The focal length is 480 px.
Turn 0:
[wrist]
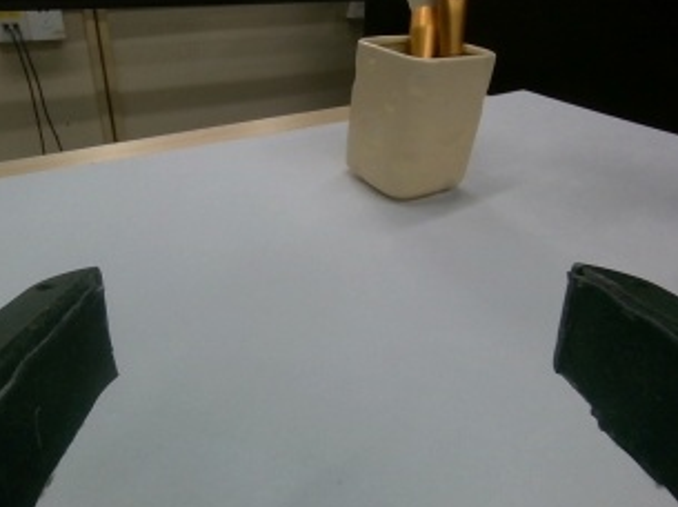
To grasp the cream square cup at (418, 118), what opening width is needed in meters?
0.096 m.
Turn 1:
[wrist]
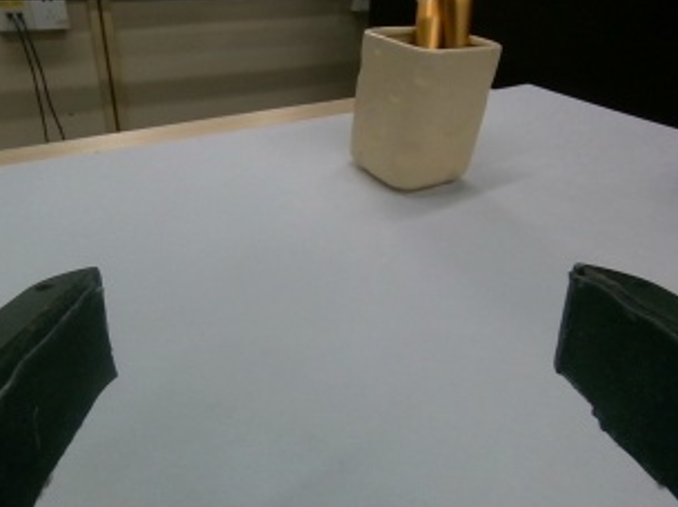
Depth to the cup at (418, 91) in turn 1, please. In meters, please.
0.335 m.
